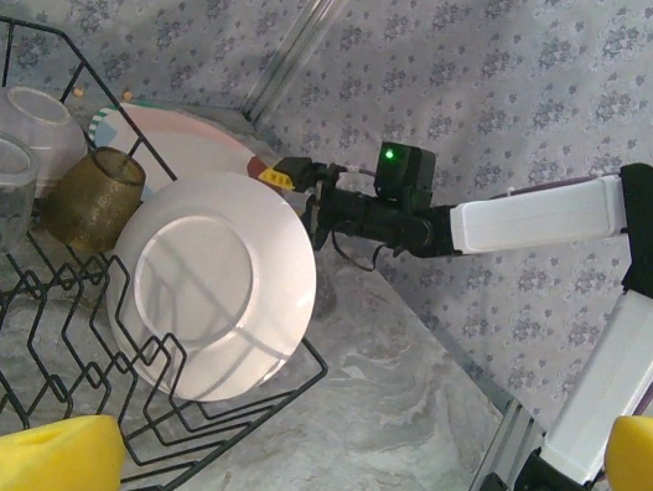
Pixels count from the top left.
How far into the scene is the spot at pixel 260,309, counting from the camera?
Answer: Somewhere near 0.393m.
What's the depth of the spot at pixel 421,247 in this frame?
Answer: Around 0.555m.
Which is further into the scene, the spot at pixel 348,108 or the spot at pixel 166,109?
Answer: Looks like the spot at pixel 348,108.
